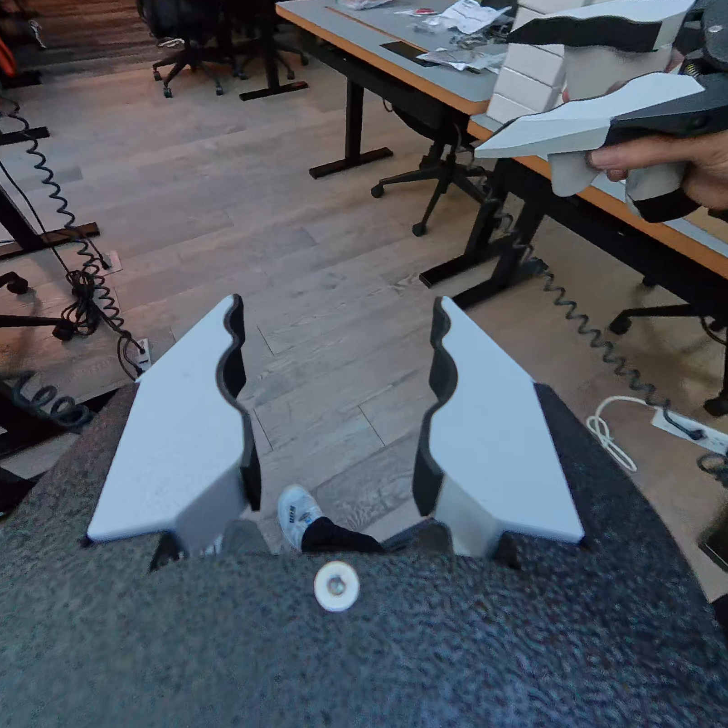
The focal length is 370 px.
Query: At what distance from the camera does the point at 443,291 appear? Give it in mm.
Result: I'd estimate 1604 mm.
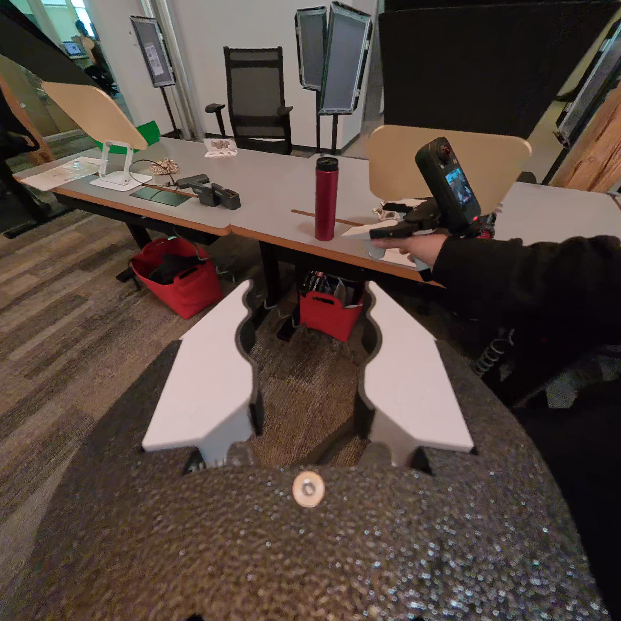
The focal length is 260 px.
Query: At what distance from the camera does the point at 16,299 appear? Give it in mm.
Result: I'd estimate 1663 mm.
